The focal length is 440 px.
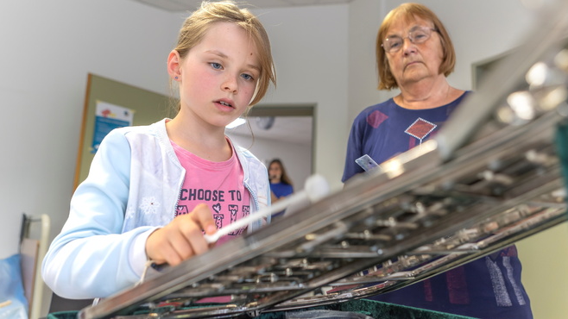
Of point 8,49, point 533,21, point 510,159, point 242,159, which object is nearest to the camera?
point 533,21

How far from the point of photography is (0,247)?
2.73 metres

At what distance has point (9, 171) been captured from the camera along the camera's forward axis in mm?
2826

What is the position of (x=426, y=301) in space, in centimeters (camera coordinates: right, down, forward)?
(30, 30, 93)

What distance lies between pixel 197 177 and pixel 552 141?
69 cm

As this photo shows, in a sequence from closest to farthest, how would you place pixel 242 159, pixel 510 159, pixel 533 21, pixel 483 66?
pixel 533 21 < pixel 510 159 < pixel 242 159 < pixel 483 66

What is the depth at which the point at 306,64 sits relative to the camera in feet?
11.3

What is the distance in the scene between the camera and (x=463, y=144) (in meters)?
0.25

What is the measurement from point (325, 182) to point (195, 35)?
26.7 inches

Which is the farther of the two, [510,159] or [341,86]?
[341,86]

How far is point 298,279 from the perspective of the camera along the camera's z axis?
0.53 m

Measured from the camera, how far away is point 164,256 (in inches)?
18.2

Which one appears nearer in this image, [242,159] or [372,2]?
[242,159]

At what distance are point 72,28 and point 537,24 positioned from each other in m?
3.47

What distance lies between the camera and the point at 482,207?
383 mm

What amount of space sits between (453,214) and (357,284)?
0.27 metres

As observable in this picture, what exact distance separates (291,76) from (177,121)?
259 cm

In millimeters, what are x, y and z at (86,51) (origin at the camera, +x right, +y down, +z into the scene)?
(-1430, -786, 3184)

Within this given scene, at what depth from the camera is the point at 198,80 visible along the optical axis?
0.85 m

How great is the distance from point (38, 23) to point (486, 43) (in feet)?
9.38

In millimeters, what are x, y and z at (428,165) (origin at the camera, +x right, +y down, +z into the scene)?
(90, 4, 273)

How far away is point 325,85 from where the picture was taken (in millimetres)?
3369

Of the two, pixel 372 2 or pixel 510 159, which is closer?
pixel 510 159
